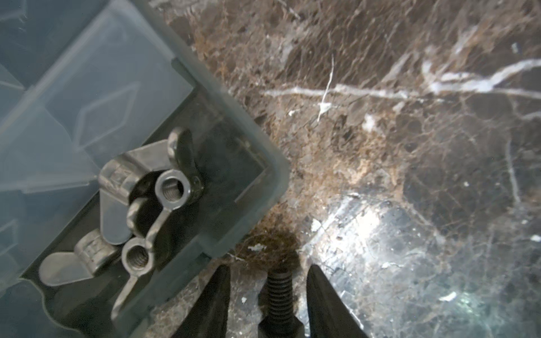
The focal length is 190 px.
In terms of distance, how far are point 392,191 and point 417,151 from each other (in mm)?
25

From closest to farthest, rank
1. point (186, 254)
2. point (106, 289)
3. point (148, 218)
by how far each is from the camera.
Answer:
point (186, 254) → point (148, 218) → point (106, 289)

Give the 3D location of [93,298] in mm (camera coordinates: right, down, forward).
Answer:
(-102, 72, 111)

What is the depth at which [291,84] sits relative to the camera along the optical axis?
10.7cm

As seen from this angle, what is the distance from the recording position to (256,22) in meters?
0.106

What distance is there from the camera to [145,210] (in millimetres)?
89

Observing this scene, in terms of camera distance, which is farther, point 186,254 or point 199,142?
point 199,142

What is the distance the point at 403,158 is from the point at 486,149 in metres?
0.046

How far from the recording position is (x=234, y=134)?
0.350 ft

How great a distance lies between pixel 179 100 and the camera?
0.106 metres

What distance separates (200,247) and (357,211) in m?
0.086

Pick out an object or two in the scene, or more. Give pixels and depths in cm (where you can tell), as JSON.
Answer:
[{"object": "worktop", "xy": [410, 117], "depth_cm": 10.6}, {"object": "organizer box", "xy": [263, 187]}, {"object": "dark threaded screw", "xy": [276, 292], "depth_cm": 9.8}]

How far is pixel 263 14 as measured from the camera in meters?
0.105

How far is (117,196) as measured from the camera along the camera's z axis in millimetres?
92

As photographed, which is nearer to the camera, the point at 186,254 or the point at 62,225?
the point at 186,254

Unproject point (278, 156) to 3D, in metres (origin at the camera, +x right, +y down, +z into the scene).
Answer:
(0.003, -0.004, 0.060)

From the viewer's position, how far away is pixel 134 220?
85 millimetres

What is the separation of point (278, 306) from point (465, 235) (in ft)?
0.367
